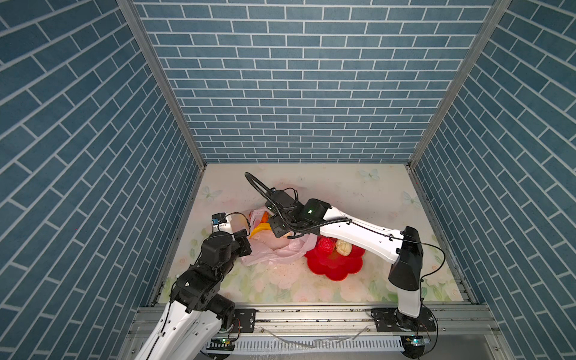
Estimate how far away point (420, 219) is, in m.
1.030
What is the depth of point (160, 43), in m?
0.809
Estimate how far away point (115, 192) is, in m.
0.674
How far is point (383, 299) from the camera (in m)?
0.801
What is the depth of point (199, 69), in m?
0.877
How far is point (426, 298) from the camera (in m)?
0.807
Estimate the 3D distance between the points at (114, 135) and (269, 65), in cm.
57.9
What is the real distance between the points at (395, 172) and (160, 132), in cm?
115.8
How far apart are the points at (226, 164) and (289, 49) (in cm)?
67.3
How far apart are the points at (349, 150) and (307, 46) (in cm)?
56.7
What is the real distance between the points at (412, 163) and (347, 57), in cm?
72.1
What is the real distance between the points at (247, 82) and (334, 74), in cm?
35.3
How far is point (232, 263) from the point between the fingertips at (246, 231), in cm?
16.0
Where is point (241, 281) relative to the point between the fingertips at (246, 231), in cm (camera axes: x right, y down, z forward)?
-3.8, 20.8, 9.0
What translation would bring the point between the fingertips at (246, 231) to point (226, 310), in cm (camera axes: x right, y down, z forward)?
-3.4, 21.0, -9.7
